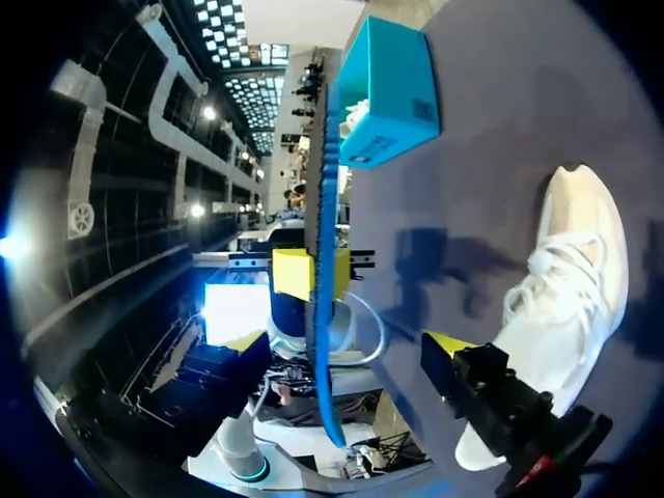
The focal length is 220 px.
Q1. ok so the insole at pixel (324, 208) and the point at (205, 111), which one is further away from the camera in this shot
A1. The point at (205, 111)

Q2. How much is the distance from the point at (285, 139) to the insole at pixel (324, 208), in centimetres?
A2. 796.9 centimetres

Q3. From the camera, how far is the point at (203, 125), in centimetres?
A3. 514.1 centimetres

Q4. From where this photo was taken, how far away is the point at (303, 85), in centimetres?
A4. 569.1 centimetres

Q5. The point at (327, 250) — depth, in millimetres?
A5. 65 millimetres

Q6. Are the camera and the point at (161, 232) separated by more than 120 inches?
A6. Yes

